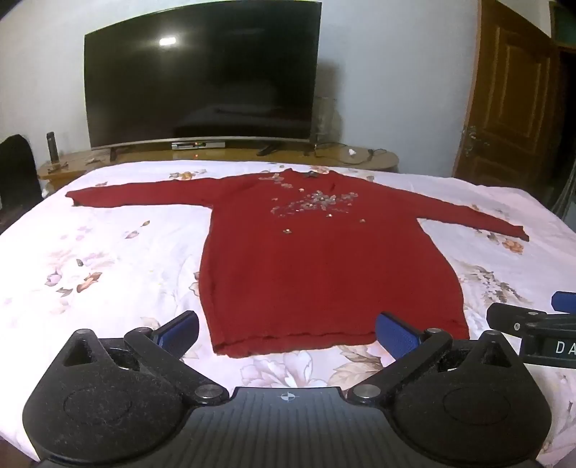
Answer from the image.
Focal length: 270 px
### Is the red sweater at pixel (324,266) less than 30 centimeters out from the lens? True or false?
false

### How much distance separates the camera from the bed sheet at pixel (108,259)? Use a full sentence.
From where the picture was taken, the bed sheet at pixel (108,259) is about 35.6 centimeters away.

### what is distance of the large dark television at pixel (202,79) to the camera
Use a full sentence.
Relative to the camera, the large dark television at pixel (202,79) sits at a depth of 99.5 centimeters.

